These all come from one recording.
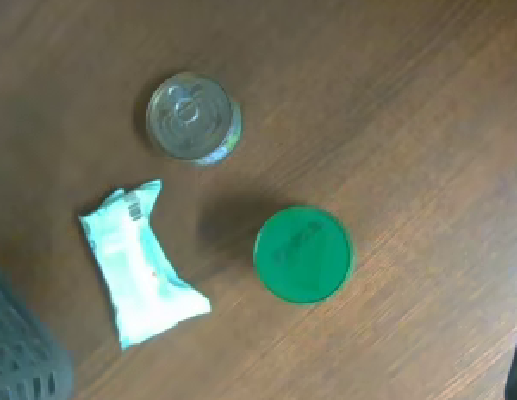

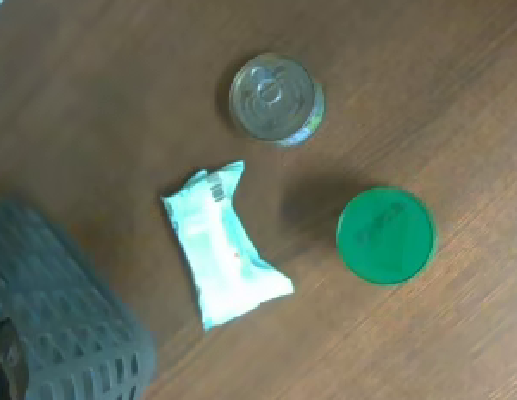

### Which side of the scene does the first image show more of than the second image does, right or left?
Right.

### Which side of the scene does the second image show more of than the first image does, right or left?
Left.

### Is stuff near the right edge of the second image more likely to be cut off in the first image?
No.

